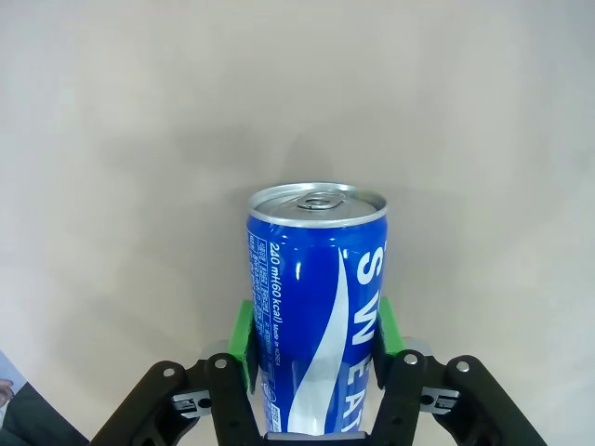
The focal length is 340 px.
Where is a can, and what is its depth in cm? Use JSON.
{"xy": [317, 234], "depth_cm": 10.1}
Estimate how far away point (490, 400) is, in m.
0.076
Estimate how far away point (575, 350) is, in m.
0.163
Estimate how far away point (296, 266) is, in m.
0.105
